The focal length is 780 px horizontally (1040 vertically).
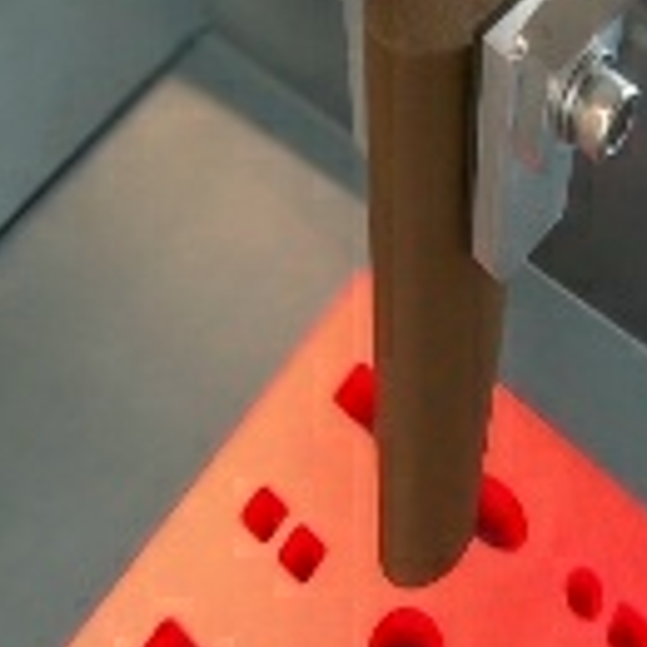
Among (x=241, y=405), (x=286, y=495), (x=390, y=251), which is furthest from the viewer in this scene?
(x=241, y=405)

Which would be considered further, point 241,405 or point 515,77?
point 241,405

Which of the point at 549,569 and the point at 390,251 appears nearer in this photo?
the point at 390,251

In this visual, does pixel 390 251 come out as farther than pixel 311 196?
No

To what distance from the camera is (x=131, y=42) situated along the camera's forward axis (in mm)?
580

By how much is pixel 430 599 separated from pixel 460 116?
0.869 ft

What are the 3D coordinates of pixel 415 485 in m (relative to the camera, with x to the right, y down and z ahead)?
(0.024, 0.032, 0.201)

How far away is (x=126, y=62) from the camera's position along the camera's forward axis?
57.8 cm

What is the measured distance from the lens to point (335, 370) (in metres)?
0.417

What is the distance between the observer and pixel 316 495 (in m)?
0.387

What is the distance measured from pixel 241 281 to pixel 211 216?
46 millimetres

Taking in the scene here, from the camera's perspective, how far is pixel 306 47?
54.8cm

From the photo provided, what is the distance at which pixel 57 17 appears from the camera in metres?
0.553

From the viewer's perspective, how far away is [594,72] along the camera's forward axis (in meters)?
0.108

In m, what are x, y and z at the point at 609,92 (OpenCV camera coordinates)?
(0.041, -0.025, 0.108)

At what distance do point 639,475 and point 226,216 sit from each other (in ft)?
0.953

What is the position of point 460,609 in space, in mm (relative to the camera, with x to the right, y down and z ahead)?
(64, 100, 358)

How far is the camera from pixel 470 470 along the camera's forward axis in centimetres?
20.2

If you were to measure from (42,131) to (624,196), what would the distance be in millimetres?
382

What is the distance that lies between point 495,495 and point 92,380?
245 mm

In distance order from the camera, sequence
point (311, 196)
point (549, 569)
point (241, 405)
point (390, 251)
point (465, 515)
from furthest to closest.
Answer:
point (311, 196)
point (241, 405)
point (549, 569)
point (465, 515)
point (390, 251)

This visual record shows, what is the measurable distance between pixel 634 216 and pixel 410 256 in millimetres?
336

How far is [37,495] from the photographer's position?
1.484 feet
